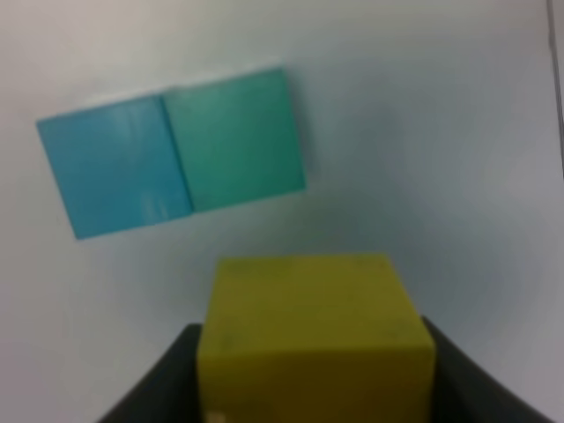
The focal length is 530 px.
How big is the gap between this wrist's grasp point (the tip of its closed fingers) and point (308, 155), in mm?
115

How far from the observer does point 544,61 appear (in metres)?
0.225

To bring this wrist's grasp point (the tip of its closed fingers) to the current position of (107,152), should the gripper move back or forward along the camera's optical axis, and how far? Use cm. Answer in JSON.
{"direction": "forward", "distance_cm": 6.2}

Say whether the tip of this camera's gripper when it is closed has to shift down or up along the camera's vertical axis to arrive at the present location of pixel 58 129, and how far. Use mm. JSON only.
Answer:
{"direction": "up", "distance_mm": 59}

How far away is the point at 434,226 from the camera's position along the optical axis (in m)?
0.238

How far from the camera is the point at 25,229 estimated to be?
0.211 meters

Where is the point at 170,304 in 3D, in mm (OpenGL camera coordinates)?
(-47, -38, -229)

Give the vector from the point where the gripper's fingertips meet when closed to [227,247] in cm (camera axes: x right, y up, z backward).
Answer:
(-2.7, 1.7, -10.5)

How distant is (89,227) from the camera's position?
0.188 metres

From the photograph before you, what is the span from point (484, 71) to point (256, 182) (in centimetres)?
10.9

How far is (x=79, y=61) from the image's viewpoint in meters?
0.201

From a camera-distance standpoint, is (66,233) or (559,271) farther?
(559,271)

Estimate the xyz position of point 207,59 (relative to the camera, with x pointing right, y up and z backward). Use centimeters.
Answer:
(-2.8, 6.0, -20.6)

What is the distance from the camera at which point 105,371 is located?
0.312 ft

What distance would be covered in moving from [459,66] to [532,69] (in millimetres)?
33

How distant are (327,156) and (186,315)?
0.300 ft

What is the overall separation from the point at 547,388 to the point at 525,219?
0.175 metres

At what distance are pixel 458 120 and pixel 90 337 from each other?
181 millimetres

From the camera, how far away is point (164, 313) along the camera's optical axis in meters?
0.229

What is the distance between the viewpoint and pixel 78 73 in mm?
202

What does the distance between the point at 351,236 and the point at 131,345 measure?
0.142 metres

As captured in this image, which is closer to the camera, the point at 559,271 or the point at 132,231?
the point at 132,231

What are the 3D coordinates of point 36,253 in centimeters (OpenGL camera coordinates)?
(-9.7, -1.5, -21.4)

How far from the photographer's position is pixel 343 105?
0.218 metres
